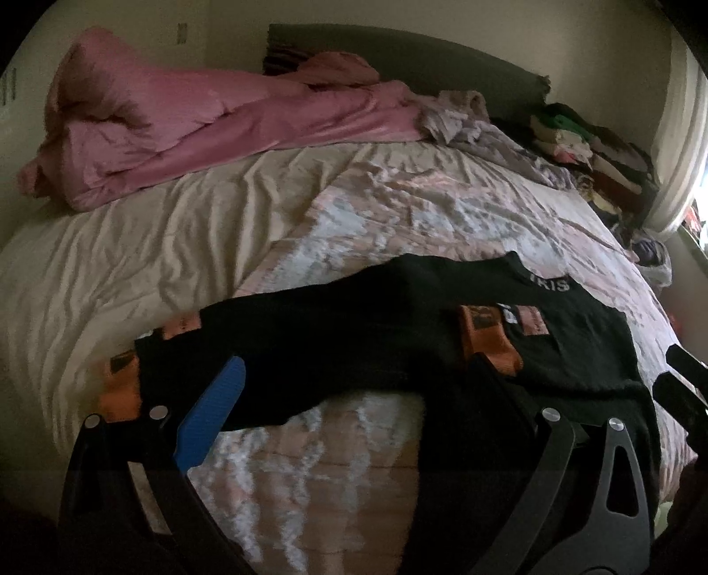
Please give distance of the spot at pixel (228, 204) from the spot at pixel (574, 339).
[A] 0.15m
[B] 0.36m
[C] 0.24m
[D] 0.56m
D
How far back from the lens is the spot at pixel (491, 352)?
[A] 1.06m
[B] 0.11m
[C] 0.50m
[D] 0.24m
D
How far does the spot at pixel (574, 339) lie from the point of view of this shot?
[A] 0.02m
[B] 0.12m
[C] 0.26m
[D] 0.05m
C
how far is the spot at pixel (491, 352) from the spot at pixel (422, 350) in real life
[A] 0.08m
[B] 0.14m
A
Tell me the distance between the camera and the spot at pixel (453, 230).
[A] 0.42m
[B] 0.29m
A
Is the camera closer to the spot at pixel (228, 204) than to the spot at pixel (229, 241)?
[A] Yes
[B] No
B
